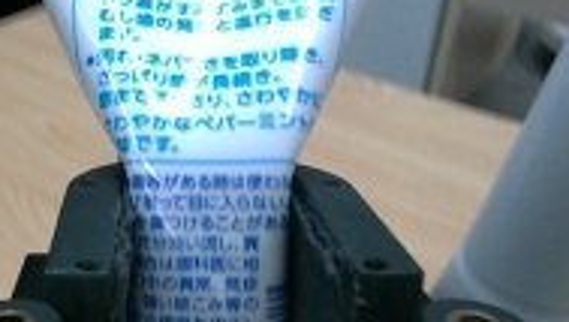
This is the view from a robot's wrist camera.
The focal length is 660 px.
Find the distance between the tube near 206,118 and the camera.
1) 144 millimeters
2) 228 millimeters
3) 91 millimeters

3) 91 millimeters

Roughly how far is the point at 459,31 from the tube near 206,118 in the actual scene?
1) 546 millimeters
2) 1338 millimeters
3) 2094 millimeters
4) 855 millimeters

2) 1338 millimeters

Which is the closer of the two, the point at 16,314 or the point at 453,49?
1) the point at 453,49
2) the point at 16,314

2) the point at 16,314

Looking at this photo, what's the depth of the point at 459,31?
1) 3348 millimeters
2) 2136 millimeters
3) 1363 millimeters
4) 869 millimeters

3) 1363 millimeters

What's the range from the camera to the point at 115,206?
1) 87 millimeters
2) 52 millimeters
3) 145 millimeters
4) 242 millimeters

1) 87 millimeters

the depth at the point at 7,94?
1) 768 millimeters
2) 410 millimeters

2) 410 millimeters

